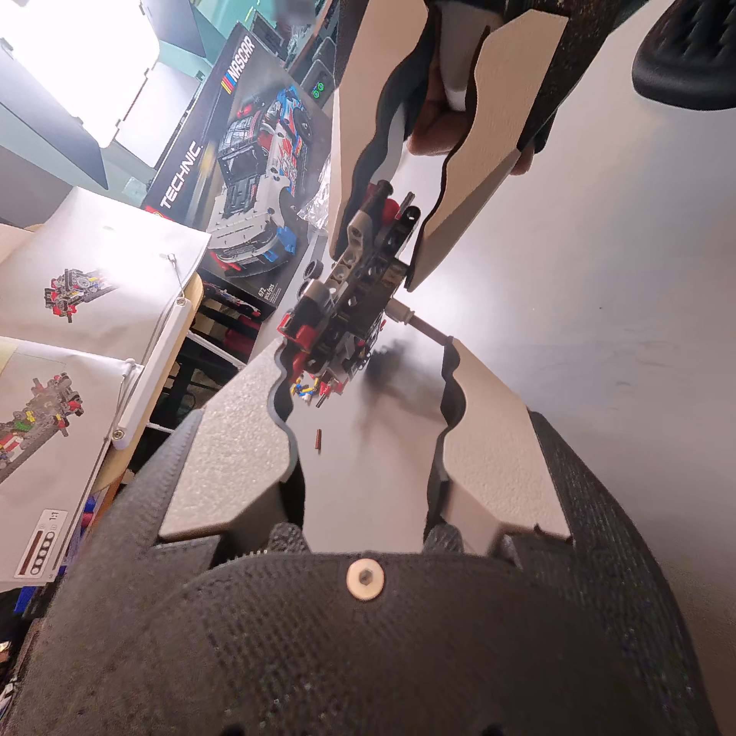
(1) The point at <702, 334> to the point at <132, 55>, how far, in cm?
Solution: 80.7
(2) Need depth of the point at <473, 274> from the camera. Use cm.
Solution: 28.4
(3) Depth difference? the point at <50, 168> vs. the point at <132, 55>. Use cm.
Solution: 233.8
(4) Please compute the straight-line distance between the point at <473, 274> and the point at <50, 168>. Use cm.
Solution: 431.8
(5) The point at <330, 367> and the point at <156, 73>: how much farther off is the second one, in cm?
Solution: 37.0
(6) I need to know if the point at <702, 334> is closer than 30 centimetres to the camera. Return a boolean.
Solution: true
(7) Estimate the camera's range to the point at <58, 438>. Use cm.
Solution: 34.5
